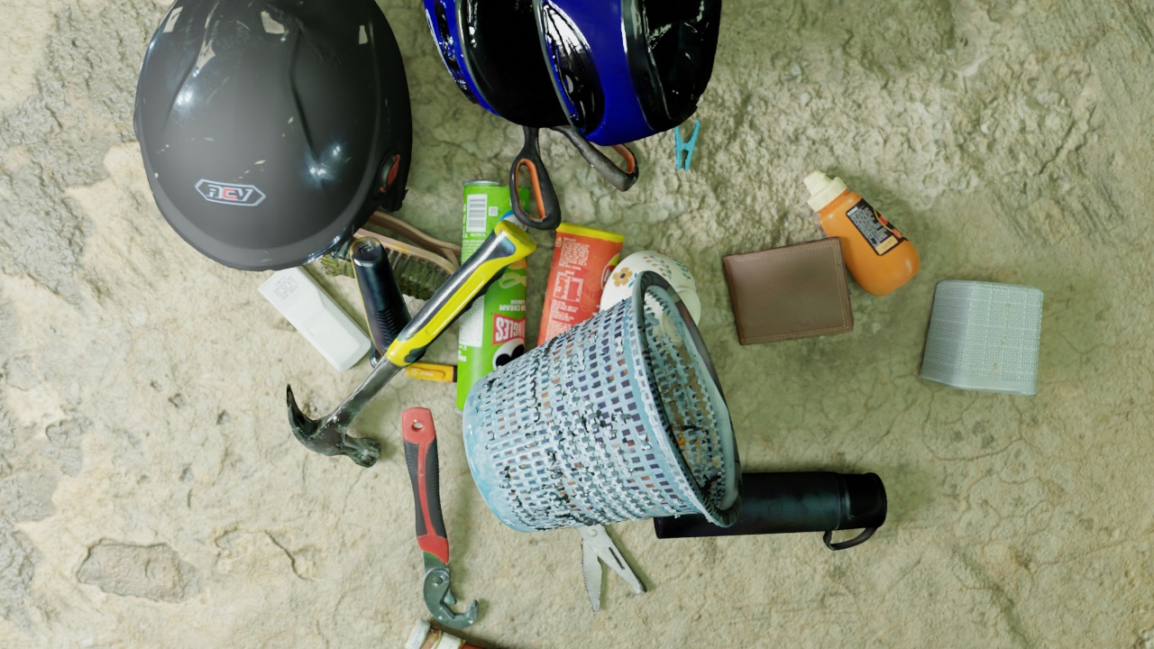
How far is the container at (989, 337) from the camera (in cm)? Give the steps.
Edges: (927, 331), (1039, 341)
Physical size across the line of sight ~ 11.9 cm
Size in the image = sqrt((1039 - 927)**2 + (341 - 331)**2) = 112 px
Focal length ~ 830 px
Distance = focal length * physical size / size in the image = 830 * 11.9 / 112 = 88.2 cm
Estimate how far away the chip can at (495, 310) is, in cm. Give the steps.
Edges: (468, 181), (461, 411)
Physical size across the line of sight ~ 23.5 cm
Size in the image = sqrt((468 - 461)**2 + (411 - 181)**2) = 230 px
Distance = focal length * physical size / size in the image = 830 * 23.5 / 230 = 84.8 cm
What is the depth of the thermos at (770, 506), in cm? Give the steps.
Edges: (653, 519), (878, 528)
Physical size across the line of sight ~ 24.3 cm
Size in the image = sqrt((878 - 653)**2 + (528 - 519)**2) = 225 px
Distance = focal length * physical size / size in the image = 830 * 24.3 / 225 = 89.6 cm
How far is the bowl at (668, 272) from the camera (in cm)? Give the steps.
Edges: (600, 300), (700, 300)
Physical size across the line of sight ~ 10.1 cm
Size in the image = 700 - 600 = 100 px
Distance = focal length * physical size / size in the image = 830 * 10.1 / 100 = 83.8 cm
